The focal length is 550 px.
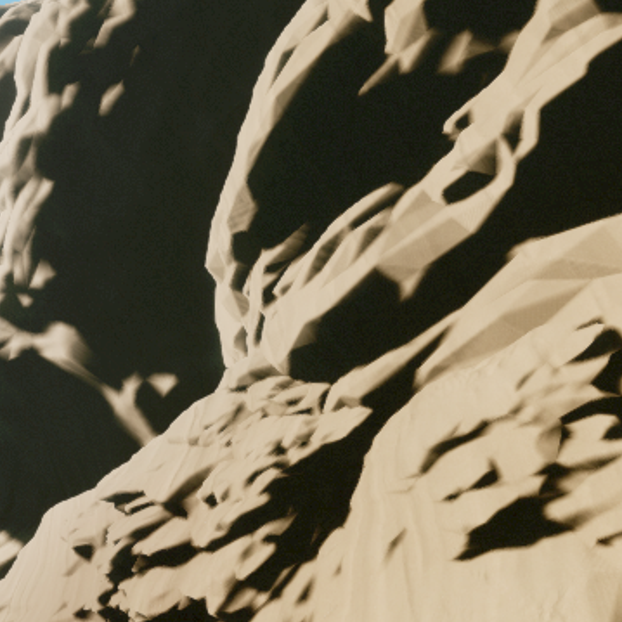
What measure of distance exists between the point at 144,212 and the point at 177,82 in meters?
7.77

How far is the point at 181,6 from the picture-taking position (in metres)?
29.9

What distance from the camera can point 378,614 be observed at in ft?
33.5

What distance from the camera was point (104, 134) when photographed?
3076 cm

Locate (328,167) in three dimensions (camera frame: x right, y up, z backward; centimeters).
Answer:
(47, 422, -1580)

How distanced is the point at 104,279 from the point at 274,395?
2010 centimetres

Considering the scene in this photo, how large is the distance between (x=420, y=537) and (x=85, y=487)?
24.4m

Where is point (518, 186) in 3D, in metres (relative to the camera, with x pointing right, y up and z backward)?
(4.61, 2.83, -12.38)

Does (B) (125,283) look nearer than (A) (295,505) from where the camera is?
No

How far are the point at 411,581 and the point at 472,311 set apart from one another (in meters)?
5.84

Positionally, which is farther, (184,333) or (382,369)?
(184,333)

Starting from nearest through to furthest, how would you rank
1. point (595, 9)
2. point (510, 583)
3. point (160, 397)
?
point (510, 583) < point (595, 9) < point (160, 397)

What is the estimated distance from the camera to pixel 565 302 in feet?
38.5

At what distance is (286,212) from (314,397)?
18.3ft

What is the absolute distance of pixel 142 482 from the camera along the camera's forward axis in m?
16.2

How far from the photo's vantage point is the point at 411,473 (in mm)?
11340

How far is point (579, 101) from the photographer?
1157 cm

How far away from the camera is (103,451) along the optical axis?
93.8 feet

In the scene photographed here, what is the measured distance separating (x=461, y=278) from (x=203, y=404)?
890 cm

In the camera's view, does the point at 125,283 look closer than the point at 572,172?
No

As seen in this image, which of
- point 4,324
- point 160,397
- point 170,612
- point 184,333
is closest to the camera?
point 170,612

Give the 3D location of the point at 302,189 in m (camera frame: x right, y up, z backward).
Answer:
(-0.29, 3.67, -16.27)

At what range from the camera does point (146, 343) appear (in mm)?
30367
